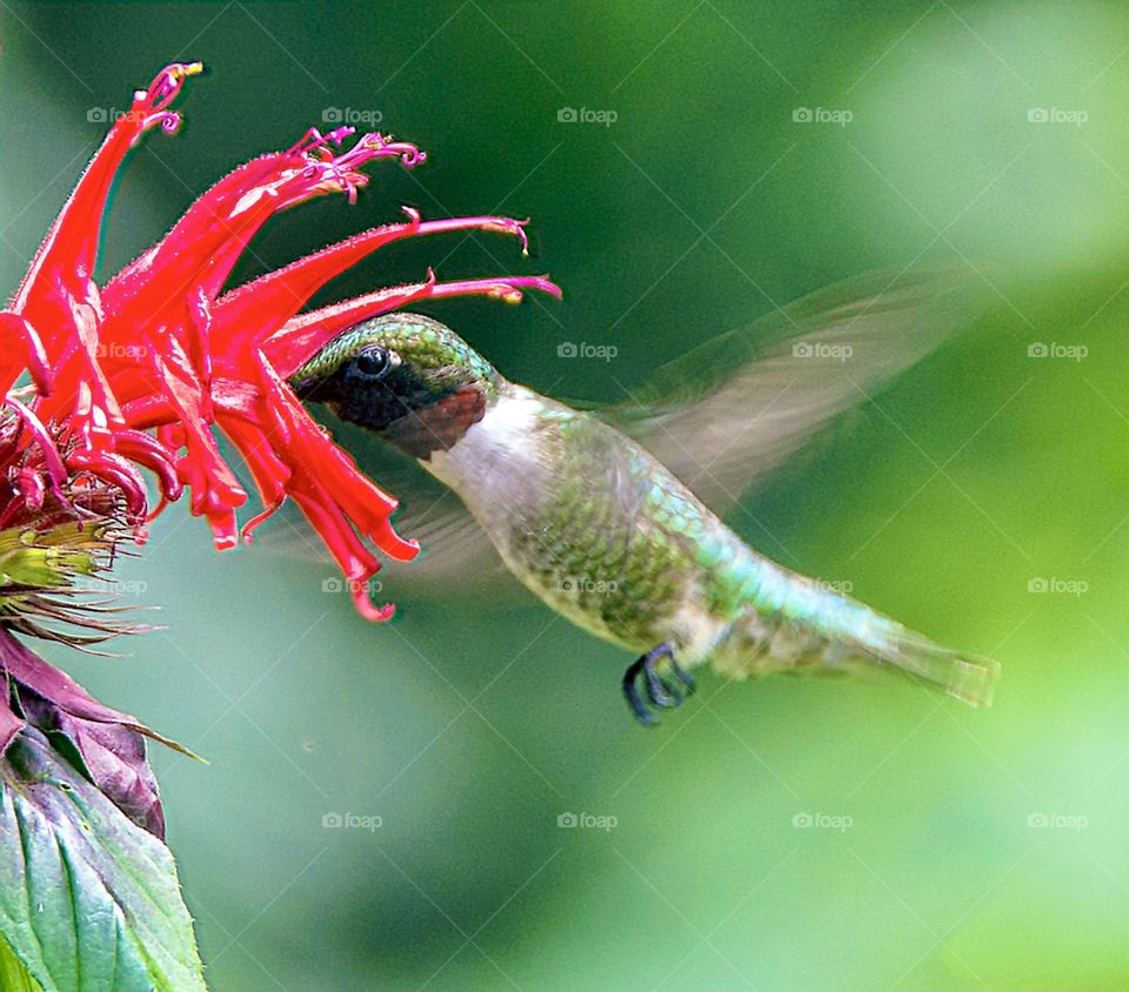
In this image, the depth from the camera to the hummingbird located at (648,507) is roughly 238mm.
